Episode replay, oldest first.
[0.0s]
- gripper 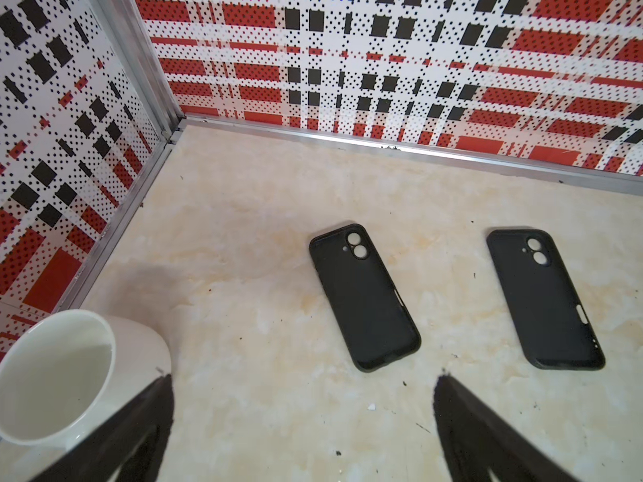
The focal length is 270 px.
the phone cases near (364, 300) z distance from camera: 307 millimeters
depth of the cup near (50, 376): 205 millimeters
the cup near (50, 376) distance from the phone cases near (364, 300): 286 millimeters
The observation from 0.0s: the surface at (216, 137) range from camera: 417 millimeters
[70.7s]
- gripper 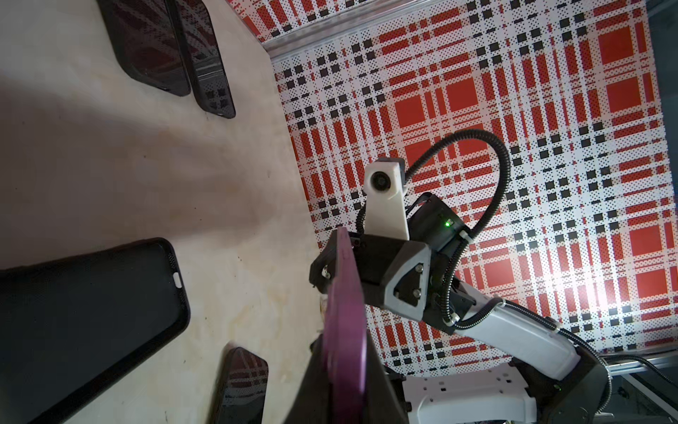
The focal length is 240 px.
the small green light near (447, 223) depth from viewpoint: 292 millimeters
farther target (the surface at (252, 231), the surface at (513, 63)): the surface at (513, 63)
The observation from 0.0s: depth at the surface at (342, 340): 288 millimeters
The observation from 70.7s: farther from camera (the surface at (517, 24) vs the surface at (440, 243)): the surface at (517, 24)
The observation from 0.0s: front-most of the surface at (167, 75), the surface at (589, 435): the surface at (589, 435)
